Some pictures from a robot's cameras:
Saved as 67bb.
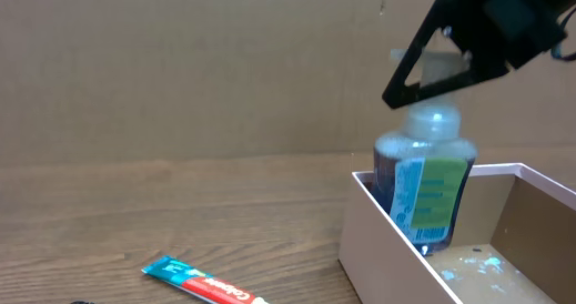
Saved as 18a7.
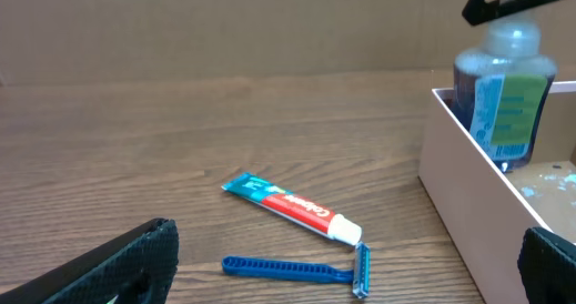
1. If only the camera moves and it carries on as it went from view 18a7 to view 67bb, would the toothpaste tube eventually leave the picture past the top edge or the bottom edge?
the bottom edge
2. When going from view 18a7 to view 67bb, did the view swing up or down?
up
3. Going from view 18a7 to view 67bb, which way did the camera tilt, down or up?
up
